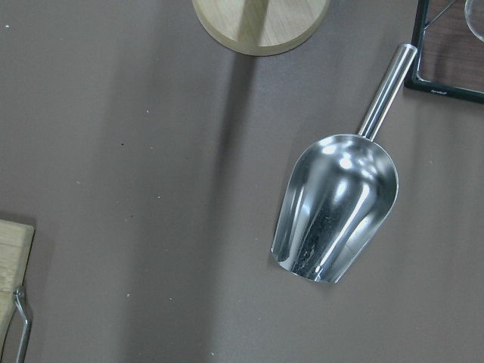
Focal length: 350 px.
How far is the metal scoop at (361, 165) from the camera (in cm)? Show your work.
Physical span: about 8.3 cm
Edges: (322, 139), (397, 190)
Span in the image = sqrt((397 - 322)^2 + (190 - 139)^2) = 91 px
Depth = focal length * physical span / span in the image = 350 * 8.3 / 91 = 31.9 cm
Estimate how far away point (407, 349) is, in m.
0.35
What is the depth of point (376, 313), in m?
0.35
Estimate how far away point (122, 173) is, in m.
0.37
